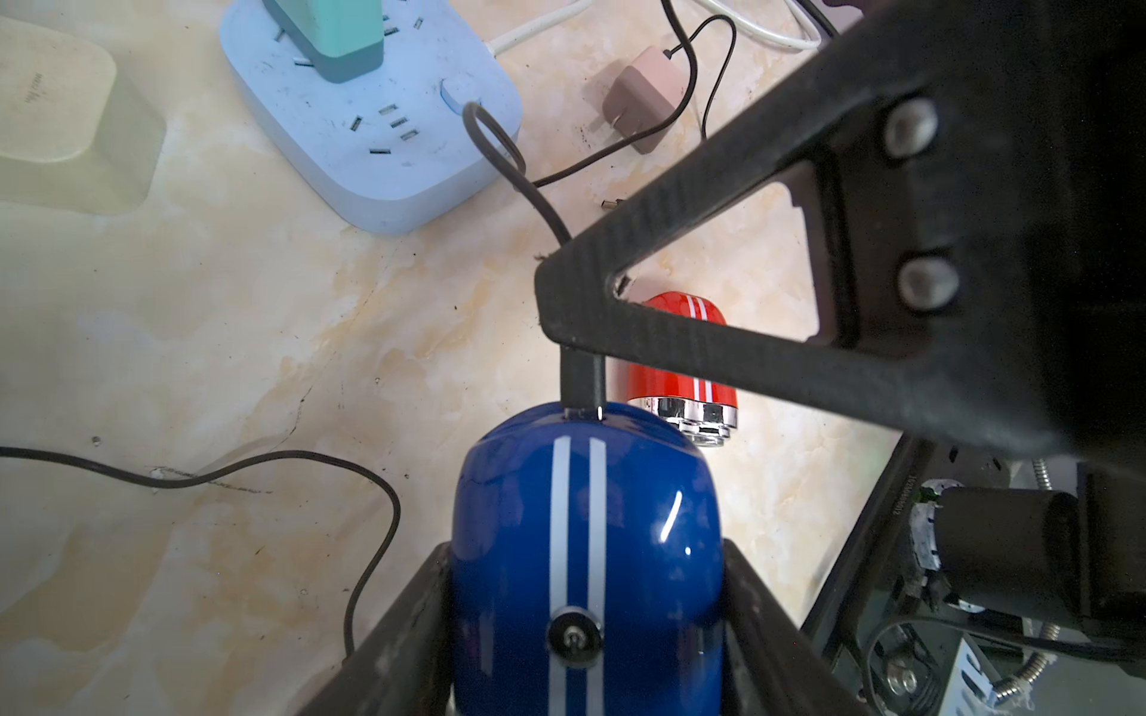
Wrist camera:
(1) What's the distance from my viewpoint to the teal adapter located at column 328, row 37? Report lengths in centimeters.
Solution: Somewhere near 14.0 cm.
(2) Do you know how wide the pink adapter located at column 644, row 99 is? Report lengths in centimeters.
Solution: The pink adapter located at column 644, row 99: about 3.5 cm.
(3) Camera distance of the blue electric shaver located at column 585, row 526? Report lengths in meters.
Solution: Approximately 0.071 m.
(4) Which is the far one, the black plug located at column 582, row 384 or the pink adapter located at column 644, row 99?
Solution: The pink adapter lies farther out.
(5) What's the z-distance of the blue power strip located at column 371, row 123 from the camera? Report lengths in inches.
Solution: Somewhere near 6.3 in.
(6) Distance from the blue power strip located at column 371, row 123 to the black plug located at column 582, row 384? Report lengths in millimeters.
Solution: approx 145 mm
